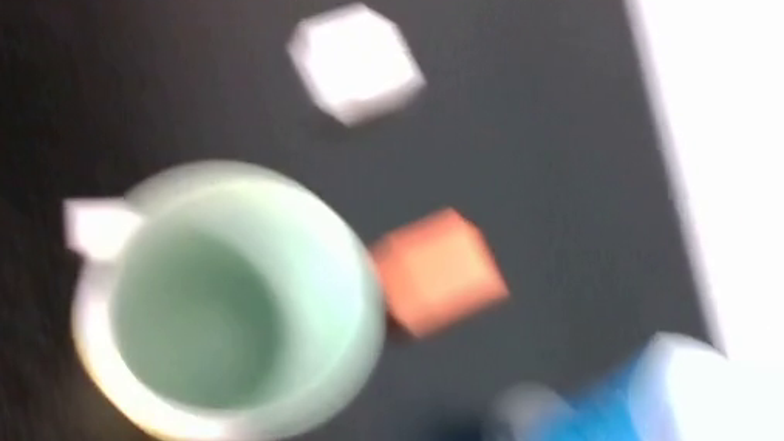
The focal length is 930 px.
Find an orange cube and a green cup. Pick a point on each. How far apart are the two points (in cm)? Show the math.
Orange cube: at (438, 270), depth ≈ 46.6 cm
Green cup: at (228, 308), depth ≈ 40.1 cm
Difference in the image plane ≈ 8.9 cm
Depth difference = 46.6 − 40.1 = 6.5 cm
Total distance = √(difference in the image plane² + depth difference²) = √(8.9² + 6.5²) = 11.0 cm
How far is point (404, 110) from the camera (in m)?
0.499
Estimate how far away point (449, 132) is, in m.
0.510
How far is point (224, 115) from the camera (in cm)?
44.9
